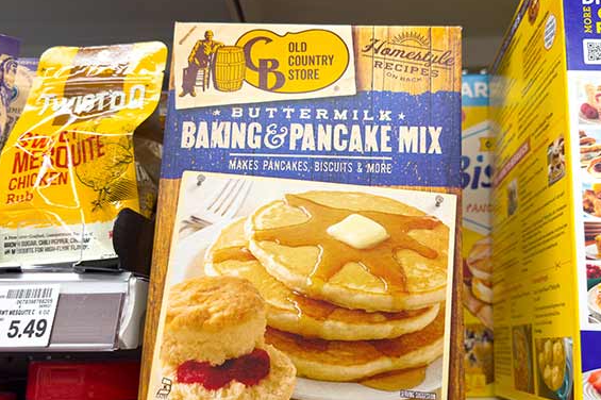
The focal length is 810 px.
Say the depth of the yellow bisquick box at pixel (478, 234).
65.1 centimetres
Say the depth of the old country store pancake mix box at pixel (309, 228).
48.5 centimetres
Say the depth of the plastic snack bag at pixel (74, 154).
50.5 centimetres
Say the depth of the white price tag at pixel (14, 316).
46.6 centimetres
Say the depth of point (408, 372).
47.4 centimetres
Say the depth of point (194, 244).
48.9 centimetres
